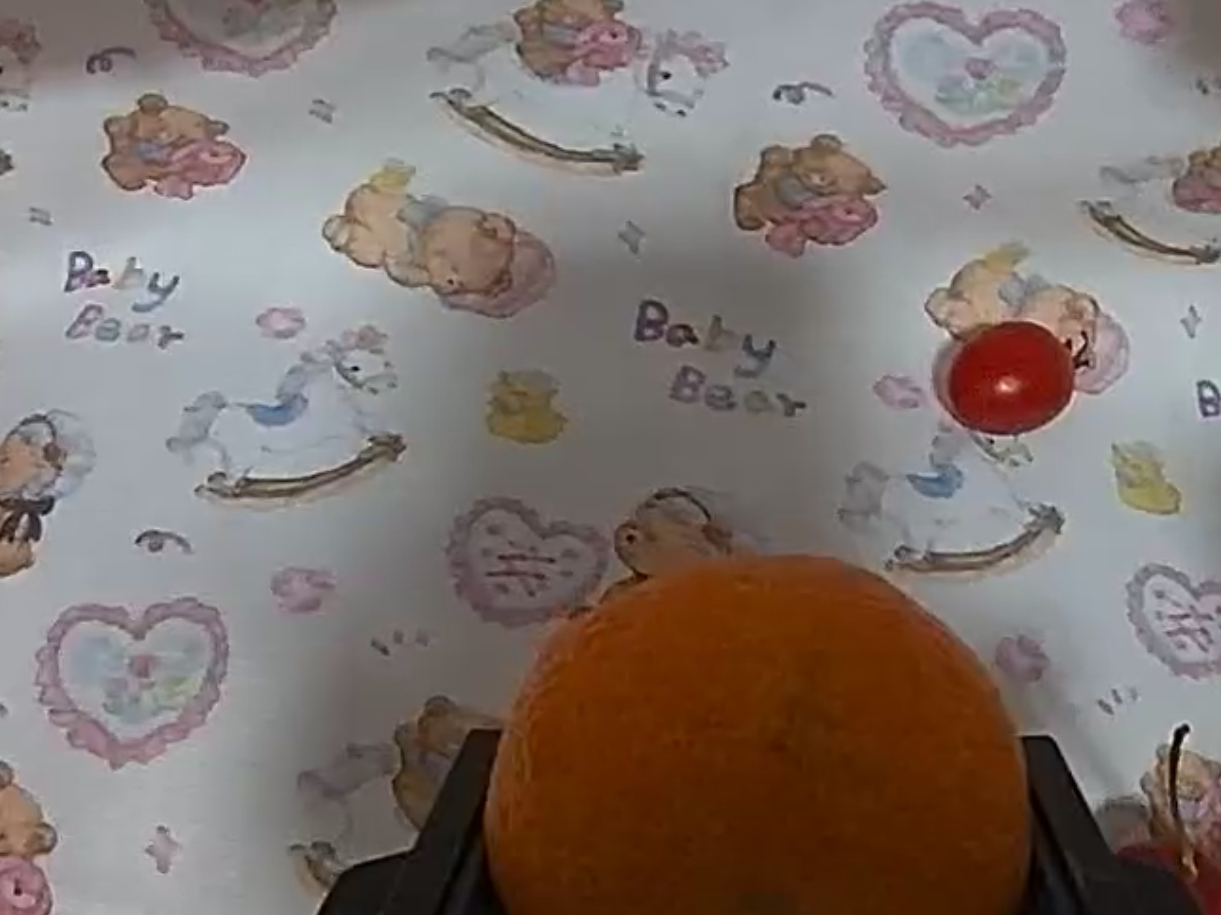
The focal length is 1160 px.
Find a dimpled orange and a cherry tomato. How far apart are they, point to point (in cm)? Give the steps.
Dimpled orange: pixel (758, 789), depth ≈ 9.1 cm
Cherry tomato: pixel (1012, 371), depth ≈ 23.2 cm
Gap in the image plane ≈ 6.9 cm
Depth gap = 23.2 − 9.1 = 14.1 cm
Total distance = √(gap in the image plane² + depth gap²) = √(6.9² + 14.1²) = 15.7 cm
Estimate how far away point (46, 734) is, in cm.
16.9
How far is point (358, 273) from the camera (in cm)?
23.6
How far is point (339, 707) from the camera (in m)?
0.184
